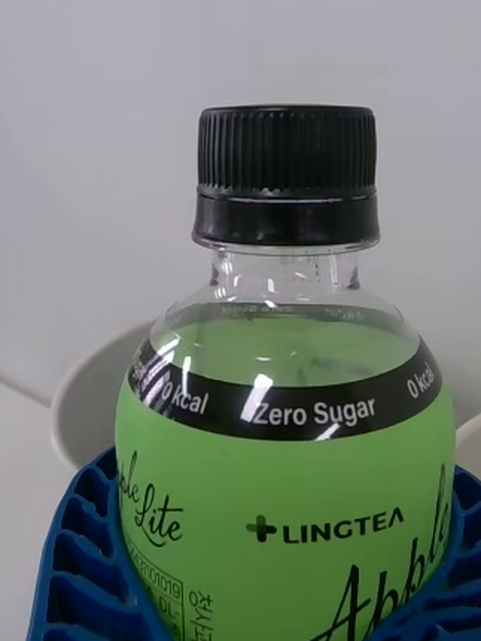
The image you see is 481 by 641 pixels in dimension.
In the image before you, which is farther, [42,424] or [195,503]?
[42,424]

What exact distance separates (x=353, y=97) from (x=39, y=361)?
0.46m

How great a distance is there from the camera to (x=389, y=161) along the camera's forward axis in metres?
0.33

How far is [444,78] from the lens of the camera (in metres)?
0.30

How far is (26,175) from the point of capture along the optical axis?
49.6 cm

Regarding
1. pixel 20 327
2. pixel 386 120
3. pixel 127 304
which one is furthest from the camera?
pixel 20 327

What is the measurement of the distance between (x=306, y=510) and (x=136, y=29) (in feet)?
1.21

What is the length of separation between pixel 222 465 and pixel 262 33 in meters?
0.31

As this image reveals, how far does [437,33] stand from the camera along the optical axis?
0.29m

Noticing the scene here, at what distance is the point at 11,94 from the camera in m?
0.46

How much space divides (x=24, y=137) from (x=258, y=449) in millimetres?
457

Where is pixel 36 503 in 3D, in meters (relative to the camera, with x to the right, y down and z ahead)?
(-0.192, 0.171, 0.565)

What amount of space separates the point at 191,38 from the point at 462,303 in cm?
23.7

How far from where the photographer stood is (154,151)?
419mm

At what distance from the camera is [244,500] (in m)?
0.09

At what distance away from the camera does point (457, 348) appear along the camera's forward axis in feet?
1.19

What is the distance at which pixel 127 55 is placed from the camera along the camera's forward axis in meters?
0.39

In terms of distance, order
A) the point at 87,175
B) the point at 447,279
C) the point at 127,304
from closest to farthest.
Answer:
the point at 447,279 → the point at 87,175 → the point at 127,304

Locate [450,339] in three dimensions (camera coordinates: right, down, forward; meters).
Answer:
(0.130, 0.011, 0.362)

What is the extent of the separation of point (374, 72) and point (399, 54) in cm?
1.7

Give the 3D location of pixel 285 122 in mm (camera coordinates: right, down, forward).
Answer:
(7, -33, 94)

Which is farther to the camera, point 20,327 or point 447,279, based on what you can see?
point 20,327

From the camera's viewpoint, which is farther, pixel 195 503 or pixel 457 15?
pixel 457 15
